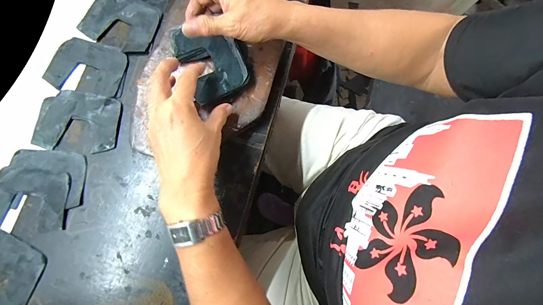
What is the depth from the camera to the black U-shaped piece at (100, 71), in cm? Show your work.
Edges: (51, 60), (122, 78)
Physical size across the view ≈ 10.5 cm
Size in pixels = √((122 - 51)² + (78 - 60)²) = 73 px
Focal length ≈ 250 px
Distance from the camera = focal length × physical size / size in pixels = 250 × 10.5 / 73 = 36.0 cm
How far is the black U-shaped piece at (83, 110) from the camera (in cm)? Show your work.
Edges: (37, 122), (120, 122)
Physical size across the view ≈ 11.3 cm
Size in pixels = 120 - 37 = 83 px
Distance from the camera = focal length × physical size / size in pixels = 250 × 11.3 / 83 = 34.0 cm
